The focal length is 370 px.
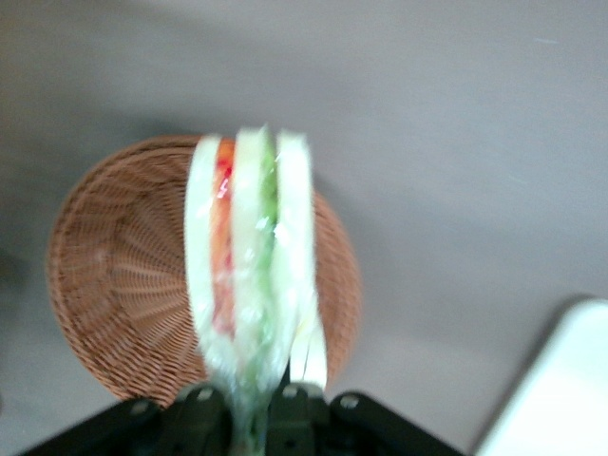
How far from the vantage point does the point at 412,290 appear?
37.9cm

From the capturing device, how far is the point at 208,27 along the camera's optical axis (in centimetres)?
32.7

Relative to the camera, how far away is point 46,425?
455 mm

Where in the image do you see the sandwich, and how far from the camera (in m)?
[249, 275], 0.132 m

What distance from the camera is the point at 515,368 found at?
0.394 metres

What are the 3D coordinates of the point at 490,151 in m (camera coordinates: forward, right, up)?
(0.339, 0.170, 0.075)

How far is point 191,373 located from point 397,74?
370 millimetres

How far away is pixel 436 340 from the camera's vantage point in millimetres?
392

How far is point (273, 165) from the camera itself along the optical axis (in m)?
0.139

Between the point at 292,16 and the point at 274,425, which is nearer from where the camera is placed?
the point at 274,425

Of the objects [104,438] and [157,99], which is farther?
[157,99]

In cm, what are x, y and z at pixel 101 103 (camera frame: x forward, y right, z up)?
(35.0, -19.6, 12.4)

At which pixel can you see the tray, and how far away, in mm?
(561, 389), 395 mm

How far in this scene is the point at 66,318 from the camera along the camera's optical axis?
35.1 cm

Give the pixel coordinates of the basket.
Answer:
[113,285]

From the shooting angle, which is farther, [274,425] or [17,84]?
[17,84]

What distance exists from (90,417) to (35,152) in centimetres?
36.2

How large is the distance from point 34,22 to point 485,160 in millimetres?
432

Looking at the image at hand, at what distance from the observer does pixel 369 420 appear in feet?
0.336

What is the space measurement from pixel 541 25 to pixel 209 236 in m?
0.344
